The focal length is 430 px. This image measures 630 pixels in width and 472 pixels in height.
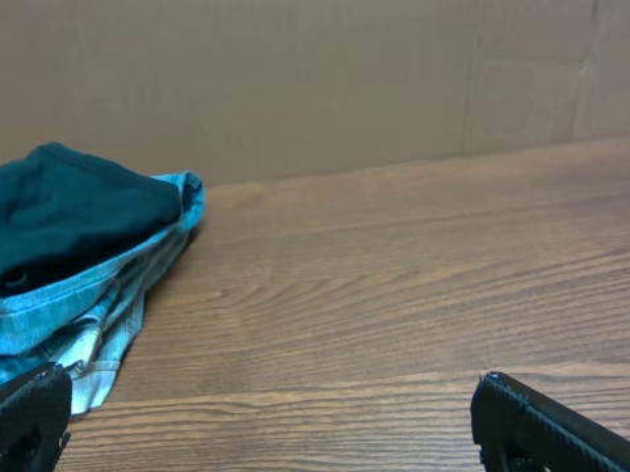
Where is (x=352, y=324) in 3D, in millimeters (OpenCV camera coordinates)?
(30, 72, 350)

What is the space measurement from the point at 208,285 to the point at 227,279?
0.066ft

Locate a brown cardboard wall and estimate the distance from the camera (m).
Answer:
(313, 79), 0.555 m

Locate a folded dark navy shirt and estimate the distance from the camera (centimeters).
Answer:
(26, 215), 30.3 centimeters

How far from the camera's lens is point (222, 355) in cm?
33.1

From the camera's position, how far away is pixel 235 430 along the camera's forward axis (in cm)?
27.4

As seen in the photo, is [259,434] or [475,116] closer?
[259,434]

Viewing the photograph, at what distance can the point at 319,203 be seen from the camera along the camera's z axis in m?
0.54

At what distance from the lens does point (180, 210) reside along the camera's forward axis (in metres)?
0.40

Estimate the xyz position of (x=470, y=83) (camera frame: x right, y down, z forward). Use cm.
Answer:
(20.2, -20.0, 57.6)

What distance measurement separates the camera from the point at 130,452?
26.5 cm

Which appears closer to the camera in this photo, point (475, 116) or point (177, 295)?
point (177, 295)

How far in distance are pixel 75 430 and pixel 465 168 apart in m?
0.53

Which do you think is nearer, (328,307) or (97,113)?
(328,307)

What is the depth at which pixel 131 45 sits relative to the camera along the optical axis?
51.5cm

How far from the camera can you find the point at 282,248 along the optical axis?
1.505 ft

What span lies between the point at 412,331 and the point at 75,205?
0.29 m

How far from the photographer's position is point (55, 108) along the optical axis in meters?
0.54

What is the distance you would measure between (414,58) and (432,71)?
0.100 ft
